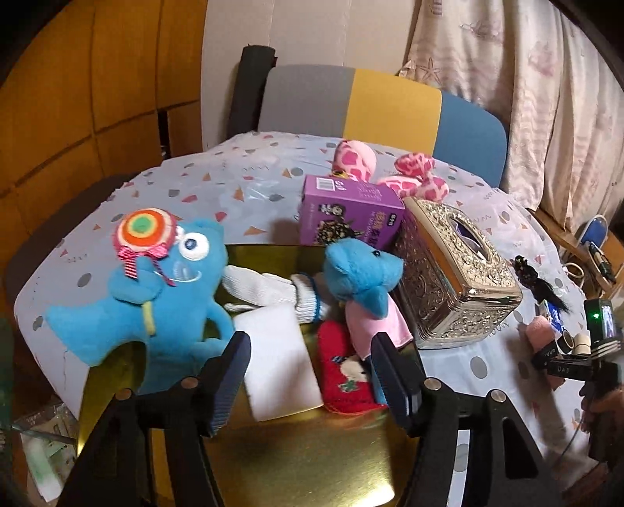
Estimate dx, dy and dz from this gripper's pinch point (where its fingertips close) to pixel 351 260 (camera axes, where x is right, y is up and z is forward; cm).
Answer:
(3.5, 4.4, 6.4)

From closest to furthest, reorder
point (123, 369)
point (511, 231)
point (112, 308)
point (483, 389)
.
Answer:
point (112, 308)
point (123, 369)
point (483, 389)
point (511, 231)

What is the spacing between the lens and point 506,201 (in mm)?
580

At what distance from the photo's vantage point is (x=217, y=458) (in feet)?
0.471

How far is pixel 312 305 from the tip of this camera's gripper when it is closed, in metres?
0.099

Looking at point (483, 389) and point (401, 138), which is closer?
point (483, 389)

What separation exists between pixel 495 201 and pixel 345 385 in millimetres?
704

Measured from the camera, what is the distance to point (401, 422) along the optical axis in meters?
0.066

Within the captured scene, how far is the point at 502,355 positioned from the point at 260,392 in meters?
0.319

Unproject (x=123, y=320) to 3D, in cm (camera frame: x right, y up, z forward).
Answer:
(-14.9, -3.9, 14.5)

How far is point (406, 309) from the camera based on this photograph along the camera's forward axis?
0.259 metres

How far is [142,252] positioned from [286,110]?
971mm

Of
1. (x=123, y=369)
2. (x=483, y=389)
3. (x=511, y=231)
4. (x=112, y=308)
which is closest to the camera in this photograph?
(x=112, y=308)

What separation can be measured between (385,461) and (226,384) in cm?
17.6

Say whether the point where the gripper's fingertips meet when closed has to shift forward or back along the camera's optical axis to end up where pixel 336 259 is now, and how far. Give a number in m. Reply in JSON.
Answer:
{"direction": "forward", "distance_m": 0.061}

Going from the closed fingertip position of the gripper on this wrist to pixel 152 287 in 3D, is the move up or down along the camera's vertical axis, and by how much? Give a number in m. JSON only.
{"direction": "up", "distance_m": 0.023}

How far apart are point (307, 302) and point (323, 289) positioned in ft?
0.076

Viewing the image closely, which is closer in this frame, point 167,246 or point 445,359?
point 167,246

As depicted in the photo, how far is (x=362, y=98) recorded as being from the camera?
2.522 ft

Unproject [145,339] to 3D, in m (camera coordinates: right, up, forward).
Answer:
(-0.132, -0.054, 0.154)

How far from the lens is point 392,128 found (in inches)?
31.46

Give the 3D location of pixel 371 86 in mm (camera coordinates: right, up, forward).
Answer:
(253, 760, 738)

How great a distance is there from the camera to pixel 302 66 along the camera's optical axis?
0.751 m

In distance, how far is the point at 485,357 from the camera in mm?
237

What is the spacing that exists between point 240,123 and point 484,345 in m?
1.238

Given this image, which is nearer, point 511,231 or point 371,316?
point 371,316

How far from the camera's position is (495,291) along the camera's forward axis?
0.178 meters
